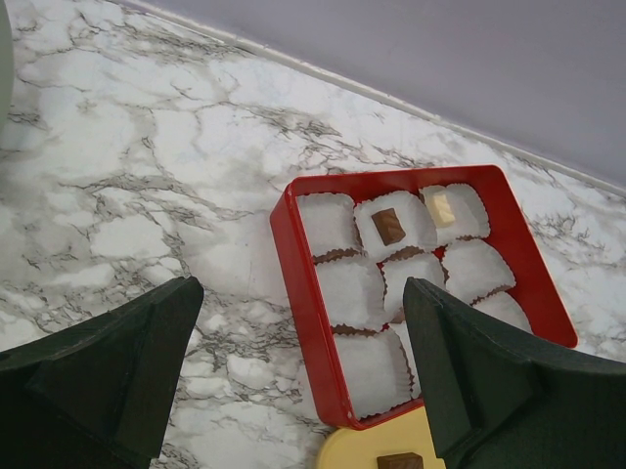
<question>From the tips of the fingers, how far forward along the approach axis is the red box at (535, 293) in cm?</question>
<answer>12.7 cm more.</answer>
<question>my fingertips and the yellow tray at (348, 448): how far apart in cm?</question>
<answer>Looks like 22.0 cm.</answer>
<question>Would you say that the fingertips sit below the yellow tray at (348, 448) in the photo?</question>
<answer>No.</answer>
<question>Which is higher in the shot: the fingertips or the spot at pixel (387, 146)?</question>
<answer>In the shot, the spot at pixel (387, 146) appears higher than the fingertips.</answer>
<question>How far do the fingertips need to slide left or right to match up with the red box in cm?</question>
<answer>It comes to 23.2 cm right.</answer>
